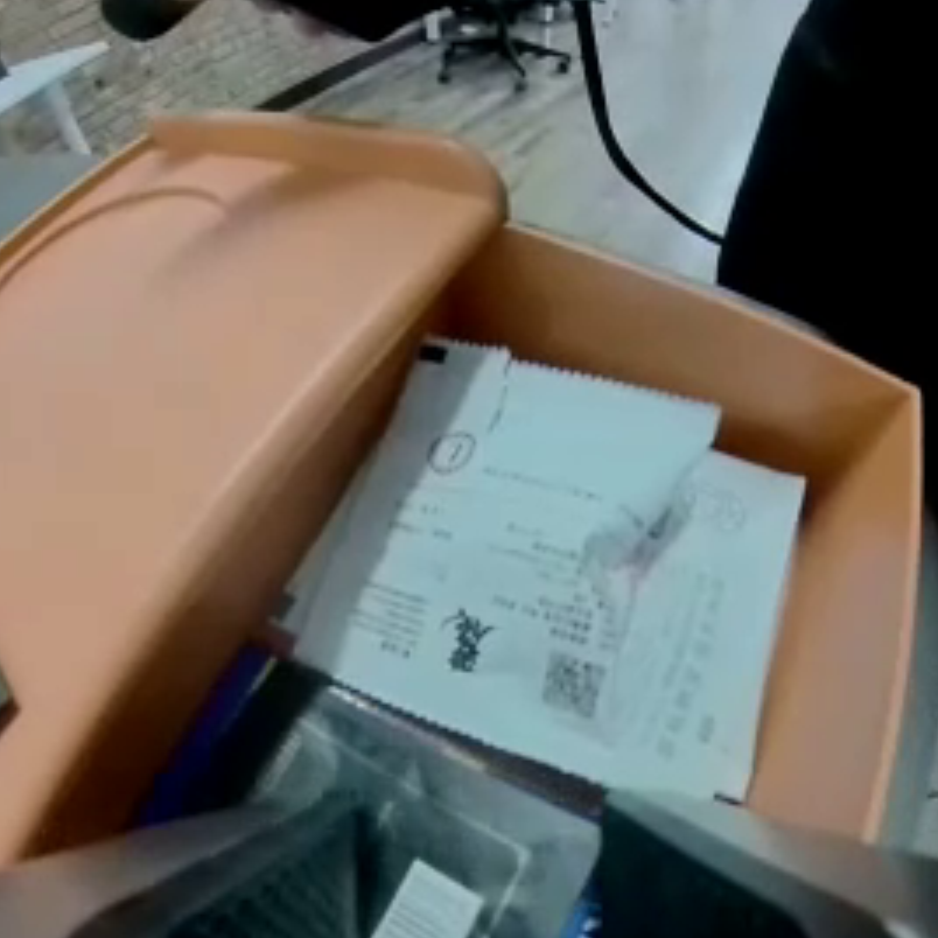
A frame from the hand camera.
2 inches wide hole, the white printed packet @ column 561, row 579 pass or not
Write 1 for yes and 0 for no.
0

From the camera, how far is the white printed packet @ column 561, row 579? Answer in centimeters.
11.1 centimeters

